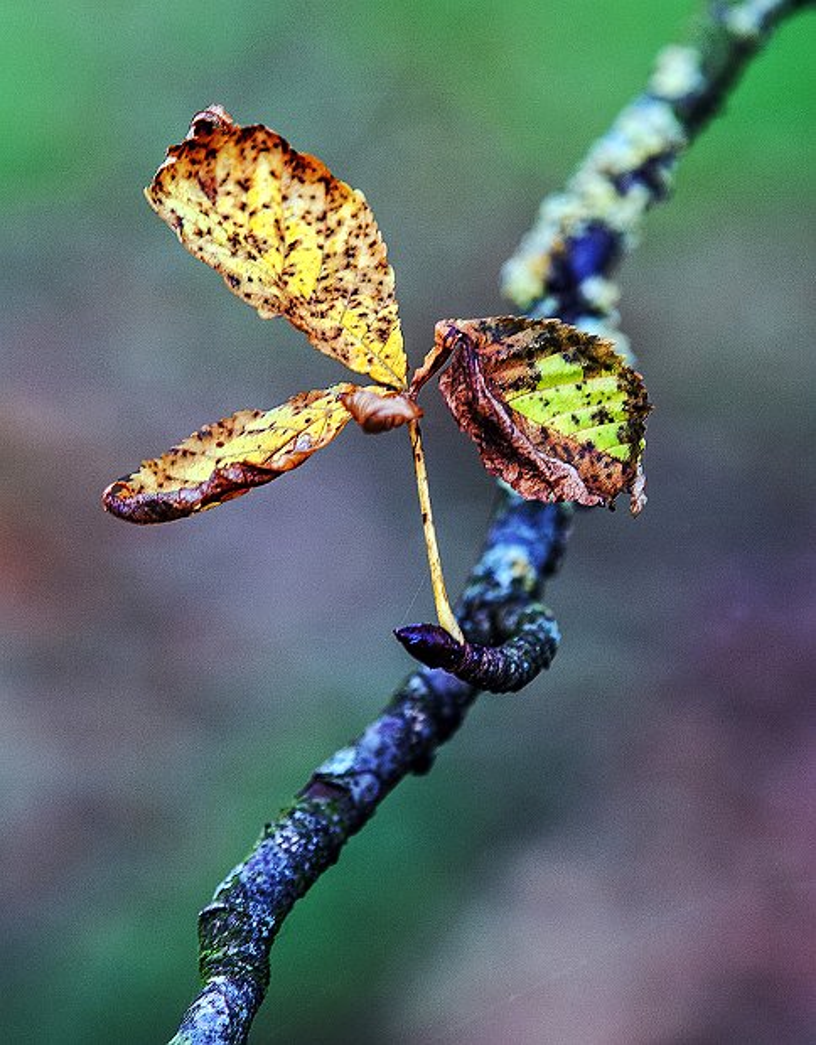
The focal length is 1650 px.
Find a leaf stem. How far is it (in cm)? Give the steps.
Position in the image: (432, 538)
Opposite edges: (410, 422), (457, 641)
Apparent size = √((457 − 410)² + (641 − 422)²) = 224 px
Physical size ≈ 3.4 cm
Depth = focal length × physical size ÷ apparent size = 1650 × 3.4 ÷ 224 = 25.0 cm
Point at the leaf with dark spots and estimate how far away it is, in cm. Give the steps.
Position in the image: (231, 459)
Opposite edges: (107, 509), (353, 388)
Apparent size = √((353 − 107)² + (509 − 388)²) = 274 px
Physical size ≈ 4.0 cm
Depth = focal length × physical size ÷ apparent size = 1650 × 4.0 ÷ 274 = 24.1 cm
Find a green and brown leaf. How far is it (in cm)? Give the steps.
Position in the image: (545, 407)
Opposite edges: (437, 326), (643, 479)
Apparent size = √((643 − 437)² + (479 − 326)²) = 257 px
Physical size ≈ 3.9 cm
Depth = focal length × physical size ÷ apparent size = 1650 × 3.9 ÷ 257 = 25.0 cm
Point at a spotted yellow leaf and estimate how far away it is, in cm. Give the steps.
Position in the image: (284, 238)
Opposite edges: (186, 140), (405, 359)
Apparent size = √((405 − 186)² + (359 − 140)²) = 310 px
Physical size ≈ 4.6 cm
Depth = focal length × physical size ÷ apparent size = 1650 × 4.6 ÷ 310 = 24.5 cm
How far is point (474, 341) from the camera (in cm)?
24.7
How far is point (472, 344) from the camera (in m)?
0.24
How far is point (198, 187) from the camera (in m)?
0.24
